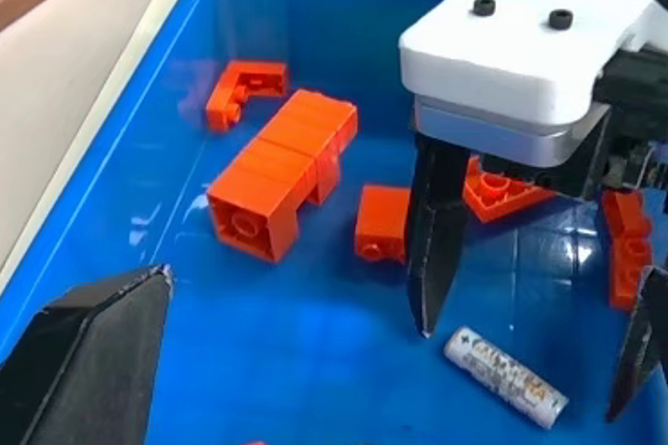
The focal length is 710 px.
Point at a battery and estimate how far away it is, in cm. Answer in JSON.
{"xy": [507, 377], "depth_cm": 23.5}
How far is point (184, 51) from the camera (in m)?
0.303
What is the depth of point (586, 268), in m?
0.276
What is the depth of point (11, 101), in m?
0.355
